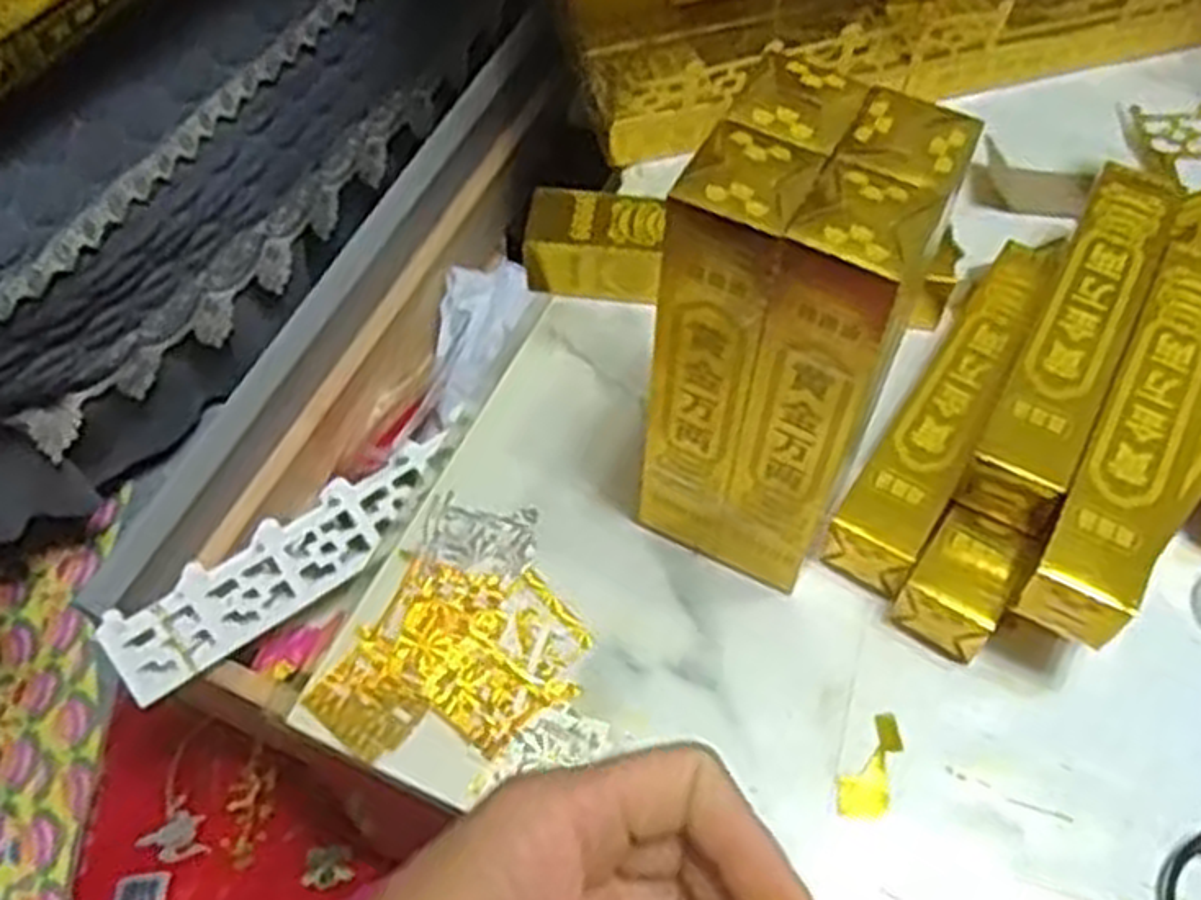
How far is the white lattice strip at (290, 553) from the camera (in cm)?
67.5
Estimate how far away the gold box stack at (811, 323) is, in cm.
50.3
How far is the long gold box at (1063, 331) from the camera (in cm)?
57.0
